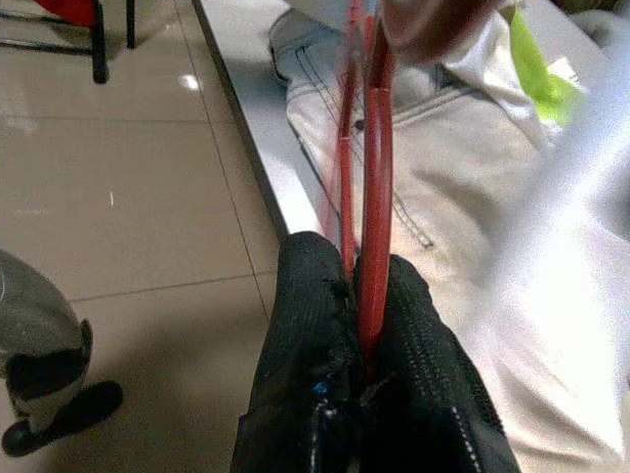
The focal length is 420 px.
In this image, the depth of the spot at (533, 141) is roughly 0.249m.
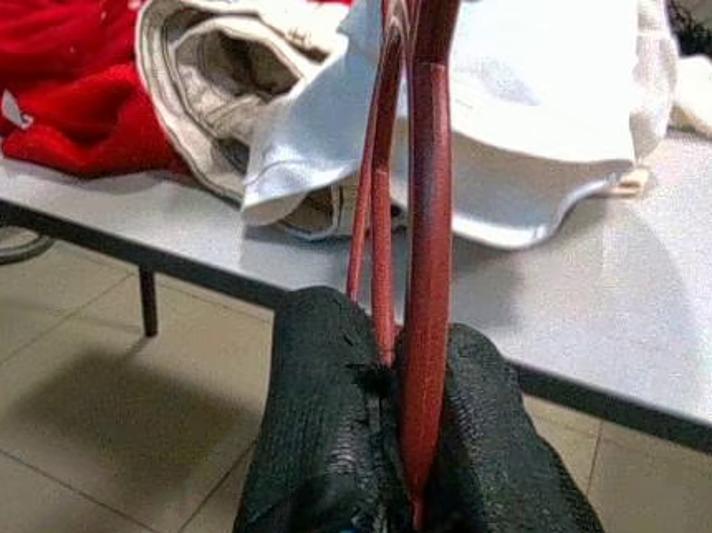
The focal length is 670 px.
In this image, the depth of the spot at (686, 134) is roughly 0.557m.
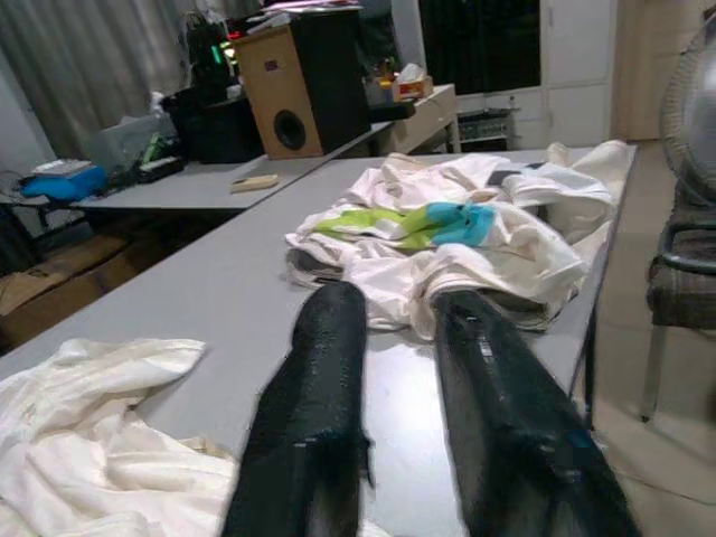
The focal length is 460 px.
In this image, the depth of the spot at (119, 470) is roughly 0.336m.
